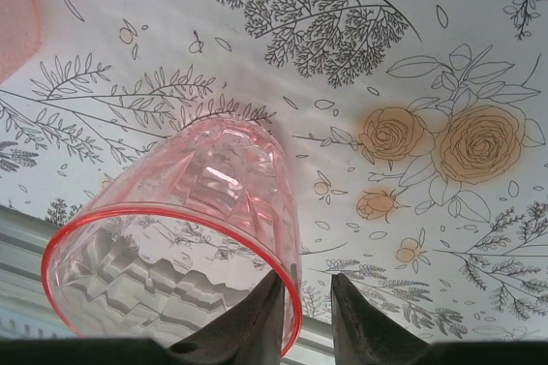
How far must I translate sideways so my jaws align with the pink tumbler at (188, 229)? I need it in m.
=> 0.070 meters to the left to line up with the pink tumbler at (188, 229).
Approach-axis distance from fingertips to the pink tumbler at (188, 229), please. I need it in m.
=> I'd say 0.060 meters.
